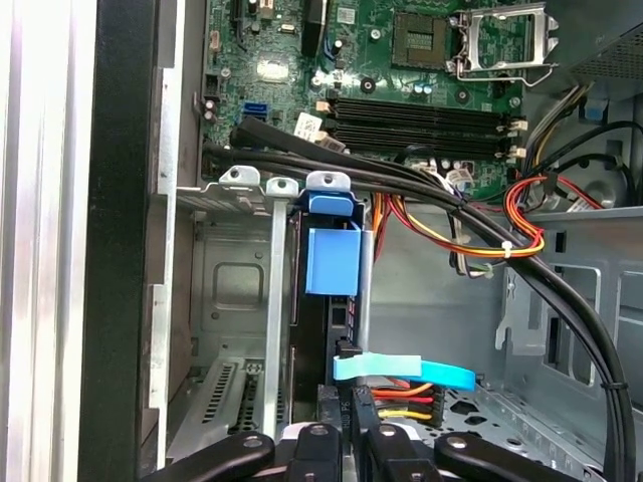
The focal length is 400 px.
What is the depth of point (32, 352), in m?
0.293
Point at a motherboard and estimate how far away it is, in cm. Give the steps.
Location: (347, 74)
Opposite edges: (203, 99), (520, 99)
Span in pixels = 520 - 203 = 317 px
Real span: about 24.3 cm
Distance = focal length * real span / span in pixels = 400 * 24.3 / 317 = 30.7 cm
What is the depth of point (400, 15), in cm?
30.0
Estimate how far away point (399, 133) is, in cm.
29.7
